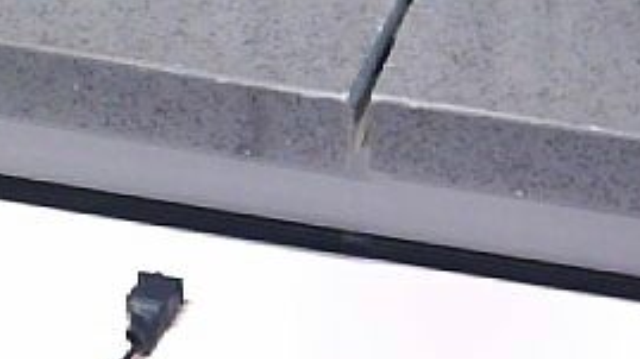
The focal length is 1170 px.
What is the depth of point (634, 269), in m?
0.55
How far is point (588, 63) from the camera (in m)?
0.52
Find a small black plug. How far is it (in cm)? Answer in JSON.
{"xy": [153, 303], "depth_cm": 51.3}
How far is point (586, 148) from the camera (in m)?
0.49
